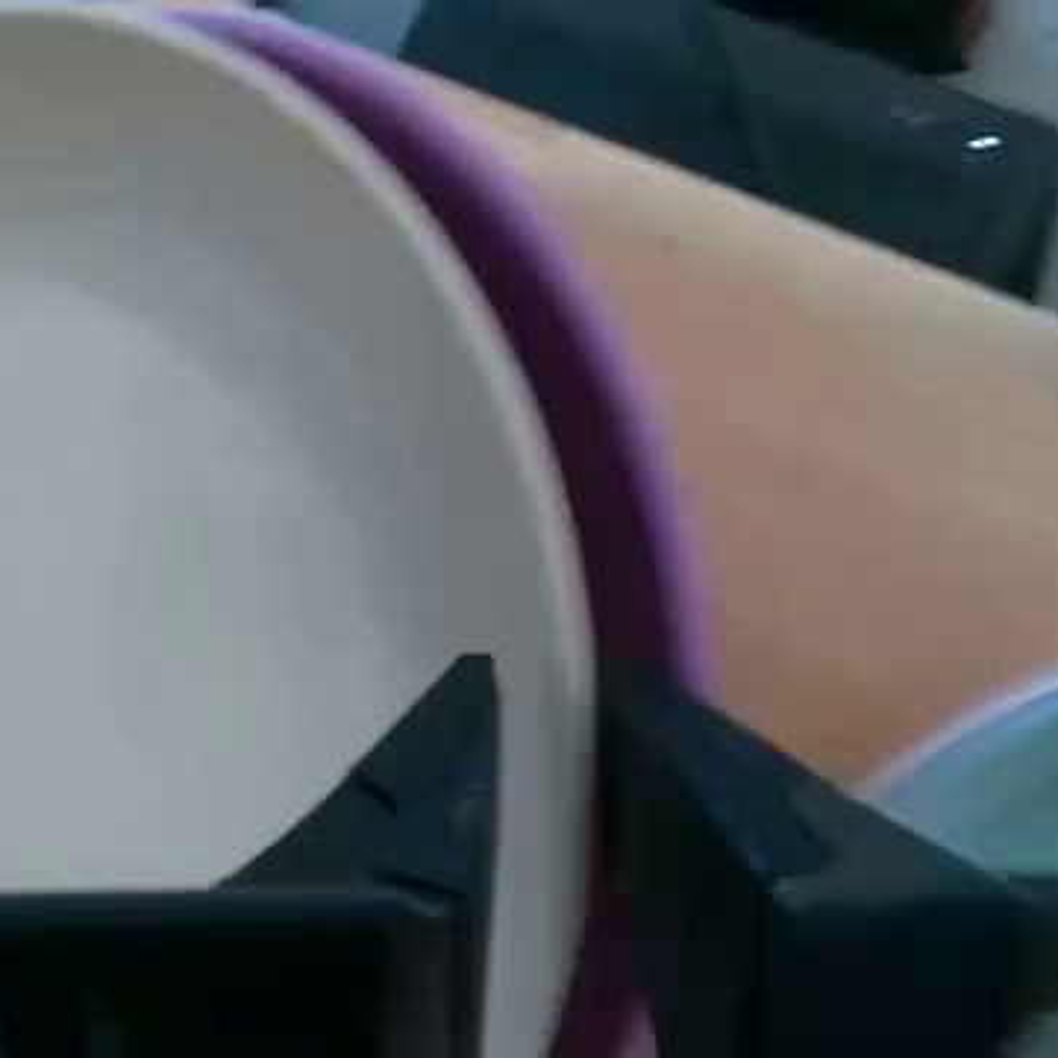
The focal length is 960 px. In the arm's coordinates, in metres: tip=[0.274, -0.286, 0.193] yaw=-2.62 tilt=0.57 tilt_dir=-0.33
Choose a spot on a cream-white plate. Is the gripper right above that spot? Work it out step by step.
Cream-white plate: at (36, 501)
Going straight down, the gripper lands at: (591, 682)
Gap right in the image ≈ -0.089 m
Gap up in the image ≈ 0.026 m
Image right, in the arm's axes = (cos(yaw), sin(yaw)) = (cos(-2.62), sin(-2.62)) = (-0.867, -0.498)
Image up, in the arm's axes = (-sin(yaw), cos(yaw)) = (0.498, -0.867)
Move = gap right × image right + gap up × image up = -0.089 × (-0.867, -0.498) + 0.026 × (0.498, -0.867) = (0.090, 0.022) m
Target = tip + move = (0.274, -0.286) + (0.090, 0.022) = (0.364, -0.264) m
Length of the move = √(0.090² + 0.022²) = 0.093 m
Lined up (within 0.02 m)? 0.093 ≥ 0.02, so no
